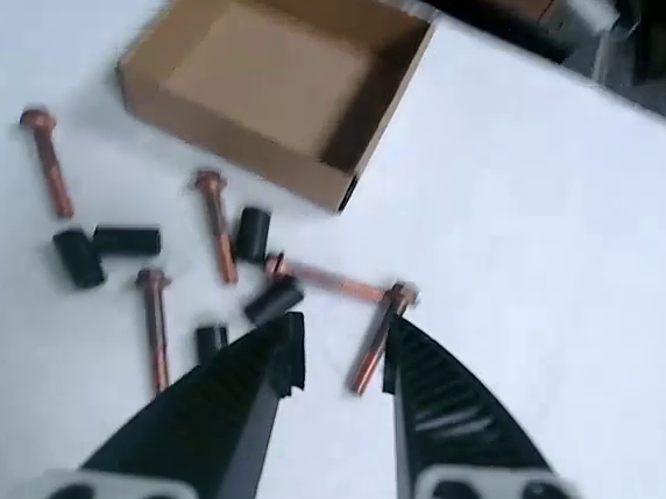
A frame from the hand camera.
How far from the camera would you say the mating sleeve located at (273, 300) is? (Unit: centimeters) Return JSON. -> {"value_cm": 28.3}
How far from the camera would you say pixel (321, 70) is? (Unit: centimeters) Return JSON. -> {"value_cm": 35.6}
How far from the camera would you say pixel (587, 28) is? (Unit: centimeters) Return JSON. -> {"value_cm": 132.4}
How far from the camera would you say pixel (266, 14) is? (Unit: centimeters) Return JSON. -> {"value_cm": 36.2}
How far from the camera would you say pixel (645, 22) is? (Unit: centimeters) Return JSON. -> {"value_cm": 137.9}
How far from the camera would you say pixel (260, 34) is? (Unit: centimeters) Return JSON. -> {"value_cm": 35.6}
